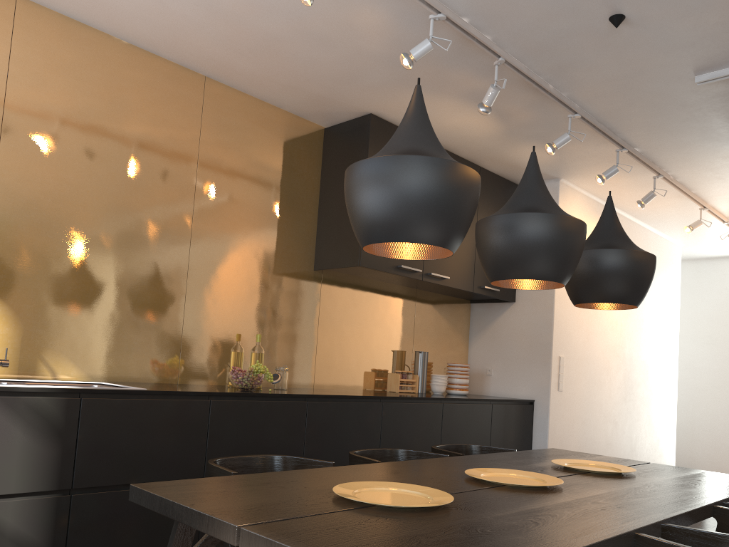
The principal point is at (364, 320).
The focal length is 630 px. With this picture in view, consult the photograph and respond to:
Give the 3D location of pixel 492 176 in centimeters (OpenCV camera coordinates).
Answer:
(108, -122, 532)

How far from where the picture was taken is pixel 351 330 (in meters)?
4.78

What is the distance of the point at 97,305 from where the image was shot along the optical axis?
3.41 metres

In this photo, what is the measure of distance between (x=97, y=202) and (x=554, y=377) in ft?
12.4

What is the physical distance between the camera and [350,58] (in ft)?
11.7

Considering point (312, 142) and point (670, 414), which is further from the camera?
point (670, 414)

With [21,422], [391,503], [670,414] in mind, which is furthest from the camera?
[670,414]

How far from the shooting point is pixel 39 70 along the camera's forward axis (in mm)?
3210

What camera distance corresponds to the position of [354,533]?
1434mm

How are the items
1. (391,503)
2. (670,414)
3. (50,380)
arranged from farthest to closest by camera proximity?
(670,414), (50,380), (391,503)

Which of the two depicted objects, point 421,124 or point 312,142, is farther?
point 312,142

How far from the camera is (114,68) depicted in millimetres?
3486

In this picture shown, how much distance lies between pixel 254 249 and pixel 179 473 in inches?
66.0

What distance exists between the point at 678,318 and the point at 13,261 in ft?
22.9

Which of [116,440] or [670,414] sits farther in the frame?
[670,414]

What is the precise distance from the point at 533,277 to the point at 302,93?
8.02 feet

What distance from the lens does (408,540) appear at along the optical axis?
140 centimetres

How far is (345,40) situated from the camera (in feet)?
11.0

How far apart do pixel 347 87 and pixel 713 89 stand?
214 cm

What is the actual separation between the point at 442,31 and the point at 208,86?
154cm

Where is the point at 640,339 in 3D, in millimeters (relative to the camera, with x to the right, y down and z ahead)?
(2910, 195, 6642)

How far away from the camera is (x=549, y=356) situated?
208 inches

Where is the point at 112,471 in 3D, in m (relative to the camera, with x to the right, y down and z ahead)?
(-1.10, 0.66, 2.76)
